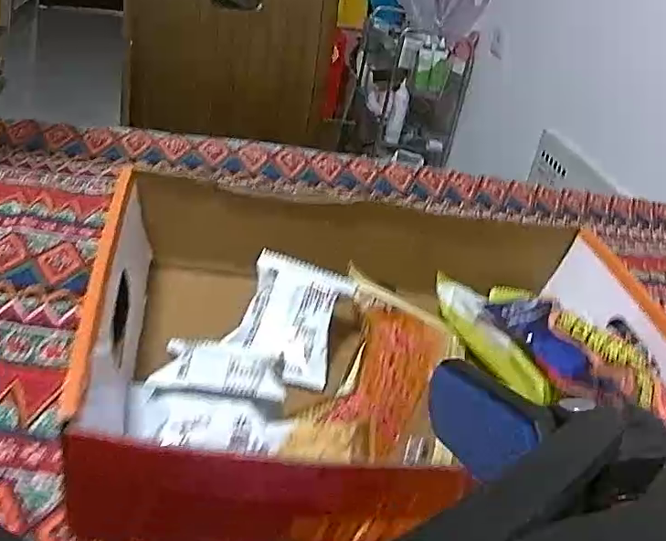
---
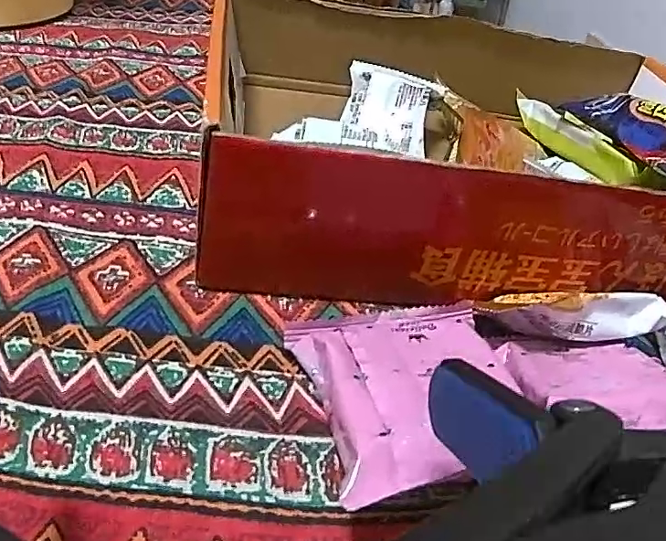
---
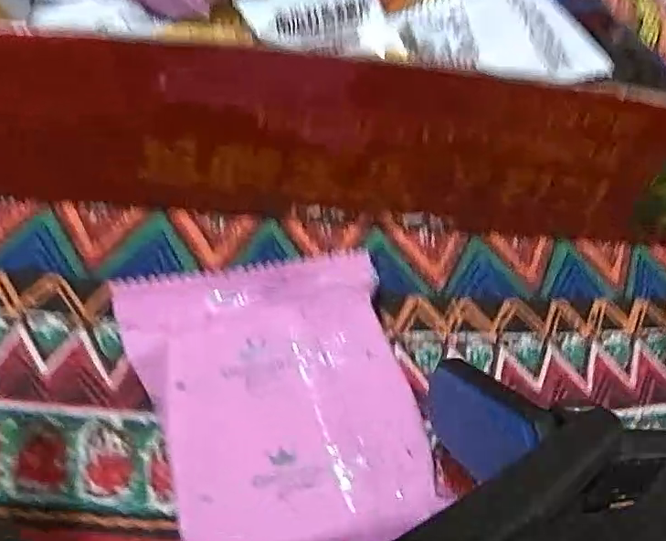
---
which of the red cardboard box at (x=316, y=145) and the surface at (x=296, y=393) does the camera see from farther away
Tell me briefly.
Looks like the red cardboard box at (x=316, y=145).
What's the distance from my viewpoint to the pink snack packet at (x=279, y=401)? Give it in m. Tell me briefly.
The pink snack packet at (x=279, y=401) sits about 0.158m away.
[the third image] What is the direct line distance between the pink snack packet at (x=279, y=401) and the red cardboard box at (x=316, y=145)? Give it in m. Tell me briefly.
About 0.074m apart.
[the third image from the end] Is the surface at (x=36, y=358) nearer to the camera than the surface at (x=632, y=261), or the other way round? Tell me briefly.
The nearer one is the surface at (x=36, y=358).
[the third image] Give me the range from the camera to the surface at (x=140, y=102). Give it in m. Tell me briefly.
I'd estimate 0.172m.
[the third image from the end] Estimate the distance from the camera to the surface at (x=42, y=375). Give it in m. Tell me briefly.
Close to 0.326m.
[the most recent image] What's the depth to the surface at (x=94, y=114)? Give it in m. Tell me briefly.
That's 0.174m.
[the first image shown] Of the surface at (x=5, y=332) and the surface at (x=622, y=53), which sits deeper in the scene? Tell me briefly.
The surface at (x=622, y=53) is the farther one.
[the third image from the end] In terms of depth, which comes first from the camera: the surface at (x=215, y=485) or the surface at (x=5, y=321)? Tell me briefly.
The surface at (x=215, y=485) is closer.
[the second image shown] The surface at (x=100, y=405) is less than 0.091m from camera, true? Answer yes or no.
No
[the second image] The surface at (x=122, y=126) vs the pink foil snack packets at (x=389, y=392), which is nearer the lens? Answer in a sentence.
The nearer one is the pink foil snack packets at (x=389, y=392).
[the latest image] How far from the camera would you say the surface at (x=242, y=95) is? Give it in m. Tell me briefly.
Close to 0.173m.
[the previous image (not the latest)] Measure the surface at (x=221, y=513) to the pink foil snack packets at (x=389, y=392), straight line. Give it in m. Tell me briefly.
Looks like 0.062m.
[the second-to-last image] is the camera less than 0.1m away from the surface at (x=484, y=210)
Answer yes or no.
No
